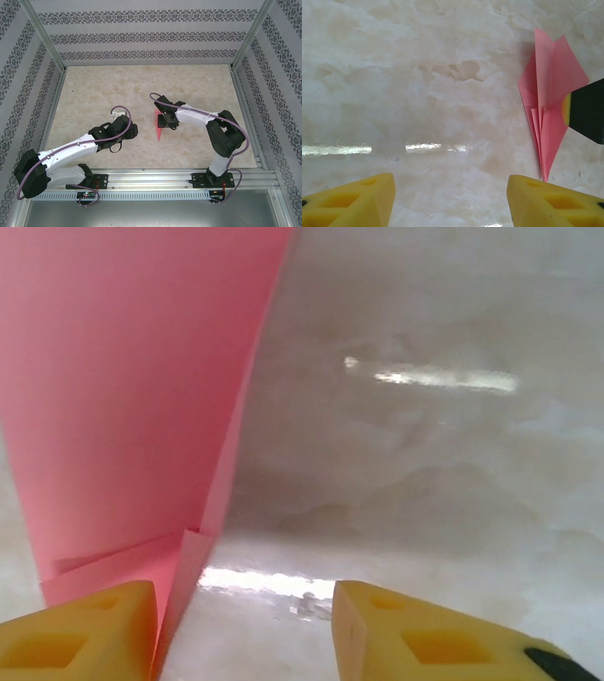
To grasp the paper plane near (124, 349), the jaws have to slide left.
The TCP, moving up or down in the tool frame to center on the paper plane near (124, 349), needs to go 4.4 centimeters up.
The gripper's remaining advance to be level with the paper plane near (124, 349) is 3.8 centimeters.
